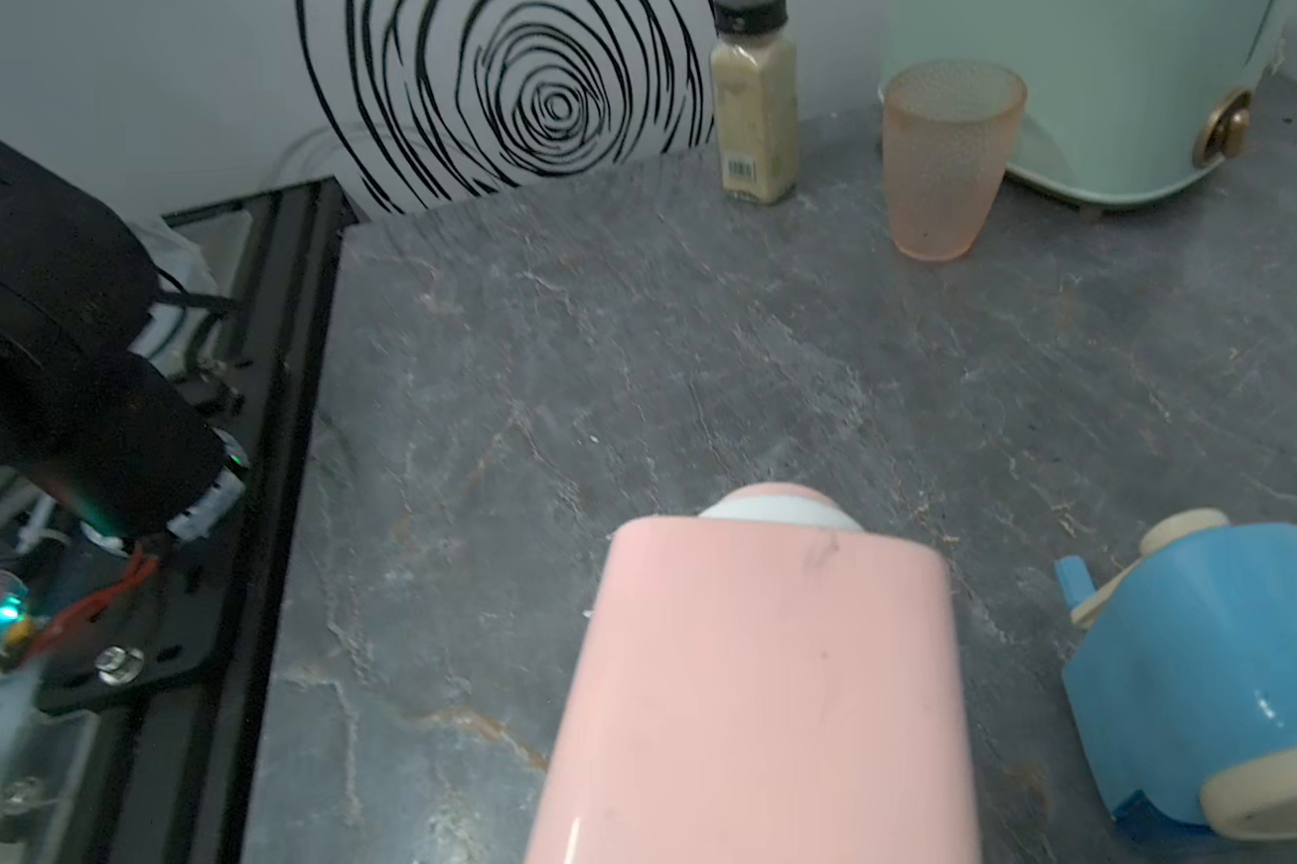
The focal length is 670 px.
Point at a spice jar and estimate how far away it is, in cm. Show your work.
Position in the image: (752, 62)
Opposite edges: (715, 93), (795, 91)
Span in pixels = sqrt((795 - 715)^2 + (93 - 91)^2) = 80 px
True span: about 5.0 cm
Depth = focal length * true span / span in pixels = 670 * 5.0 / 80 = 41.9 cm
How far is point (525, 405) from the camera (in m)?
0.359
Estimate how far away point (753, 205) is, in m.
0.457
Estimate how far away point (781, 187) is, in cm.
45.0
